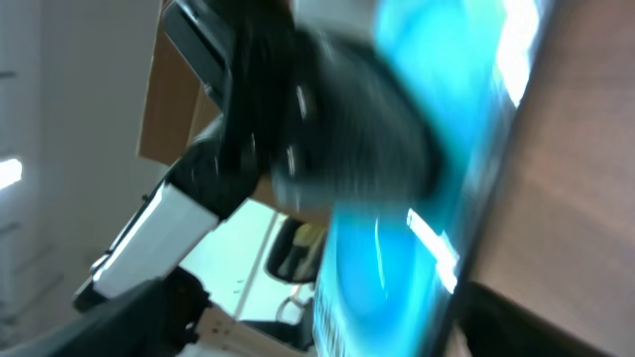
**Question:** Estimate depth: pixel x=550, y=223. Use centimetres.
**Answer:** about 37 centimetres

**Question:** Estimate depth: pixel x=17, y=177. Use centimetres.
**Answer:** about 244 centimetres

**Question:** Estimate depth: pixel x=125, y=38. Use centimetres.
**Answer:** about 227 centimetres

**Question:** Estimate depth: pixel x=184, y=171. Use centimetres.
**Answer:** about 24 centimetres

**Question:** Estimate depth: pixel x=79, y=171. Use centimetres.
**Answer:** about 250 centimetres

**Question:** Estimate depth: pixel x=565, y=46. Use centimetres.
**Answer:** about 44 centimetres

